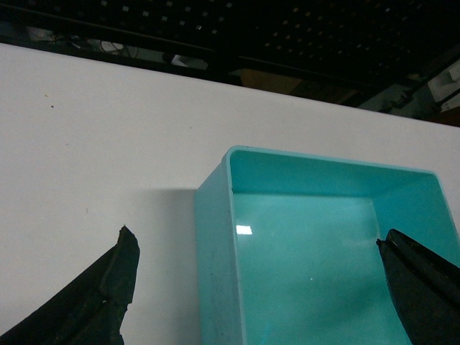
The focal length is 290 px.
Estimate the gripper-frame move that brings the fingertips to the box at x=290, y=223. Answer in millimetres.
58 mm right; 160 mm down; 208 mm forward.
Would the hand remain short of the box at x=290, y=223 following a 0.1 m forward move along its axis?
Yes.
